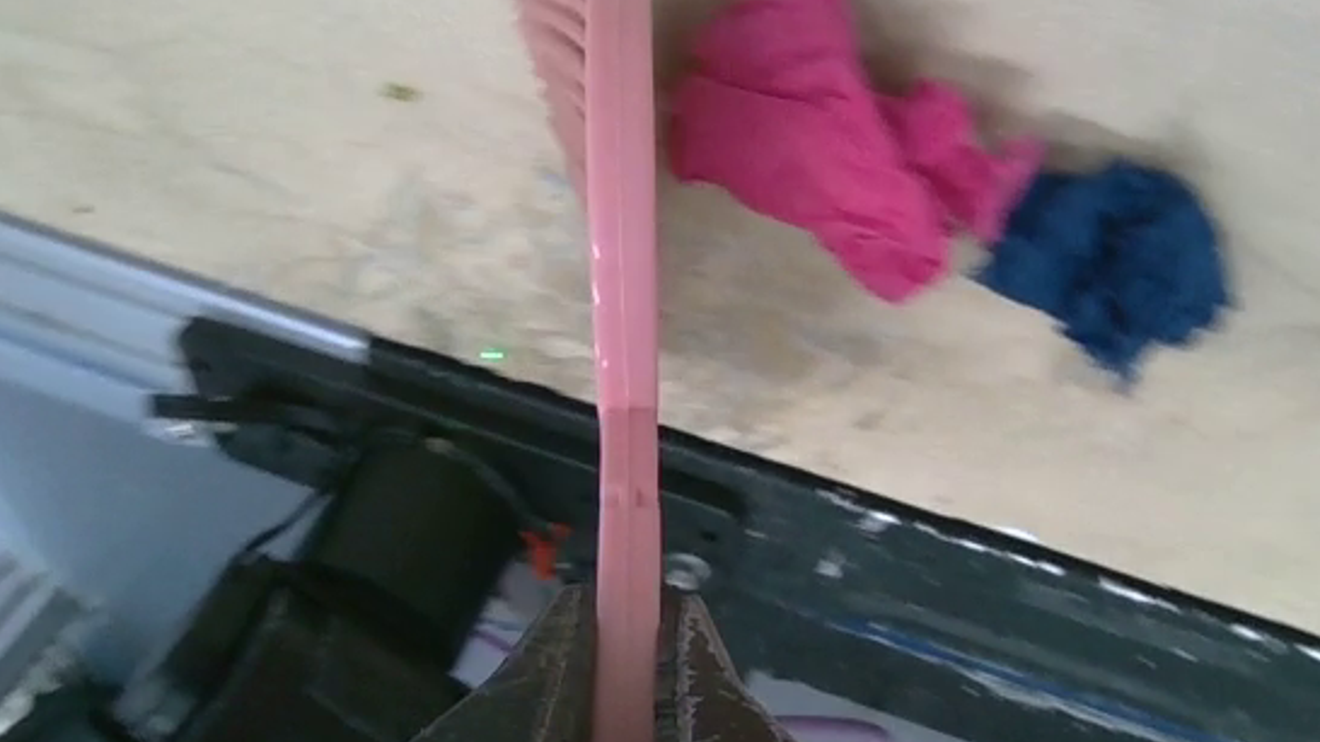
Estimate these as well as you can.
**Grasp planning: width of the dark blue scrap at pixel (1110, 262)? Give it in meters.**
0.05 meters

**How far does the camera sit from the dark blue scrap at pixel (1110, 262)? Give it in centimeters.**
21 centimeters

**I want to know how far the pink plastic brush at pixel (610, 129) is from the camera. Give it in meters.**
0.15 meters

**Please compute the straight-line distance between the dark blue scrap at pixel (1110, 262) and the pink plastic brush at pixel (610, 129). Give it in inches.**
4 inches

